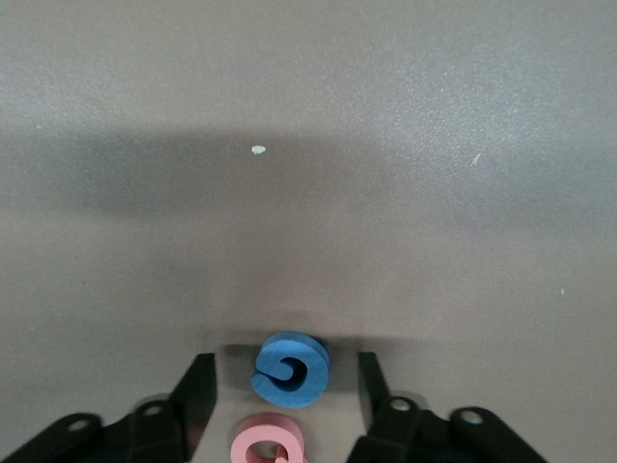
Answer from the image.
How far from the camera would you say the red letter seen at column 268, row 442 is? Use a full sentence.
The estimated depth of the red letter seen at column 268, row 442 from the camera is 16.8cm.
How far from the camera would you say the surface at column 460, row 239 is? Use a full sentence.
The estimated depth of the surface at column 460, row 239 from the camera is 14.6cm.
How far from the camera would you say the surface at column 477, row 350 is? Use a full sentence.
The estimated depth of the surface at column 477, row 350 from the camera is 15.7cm.
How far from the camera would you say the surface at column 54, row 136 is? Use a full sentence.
The estimated depth of the surface at column 54, row 136 from the camera is 14.0cm.
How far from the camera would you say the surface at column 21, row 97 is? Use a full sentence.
The estimated depth of the surface at column 21, row 97 from the camera is 13.7cm.
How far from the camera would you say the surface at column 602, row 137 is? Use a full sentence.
The estimated depth of the surface at column 602, row 137 from the camera is 13.7cm.
